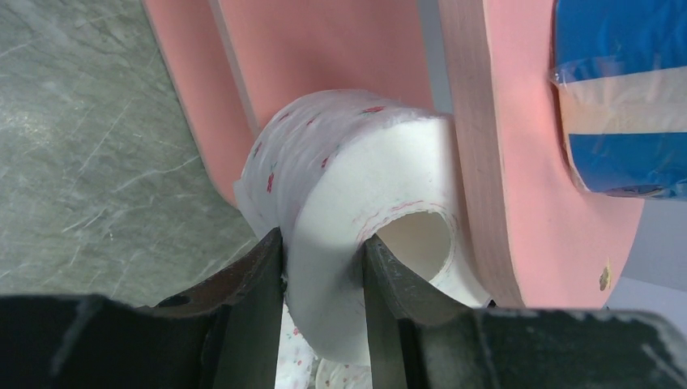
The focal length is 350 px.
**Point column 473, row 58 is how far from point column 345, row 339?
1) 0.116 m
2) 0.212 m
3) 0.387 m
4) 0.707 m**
1

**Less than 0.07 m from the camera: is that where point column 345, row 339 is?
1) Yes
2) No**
2

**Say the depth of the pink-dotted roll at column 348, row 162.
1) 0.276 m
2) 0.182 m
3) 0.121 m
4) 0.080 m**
3

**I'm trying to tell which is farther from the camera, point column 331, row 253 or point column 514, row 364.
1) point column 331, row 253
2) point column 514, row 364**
1

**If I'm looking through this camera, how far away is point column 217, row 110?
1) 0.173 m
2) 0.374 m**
2

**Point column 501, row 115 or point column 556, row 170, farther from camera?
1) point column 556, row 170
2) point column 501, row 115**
1

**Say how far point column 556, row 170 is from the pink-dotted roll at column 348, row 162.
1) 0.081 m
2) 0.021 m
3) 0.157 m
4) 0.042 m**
1

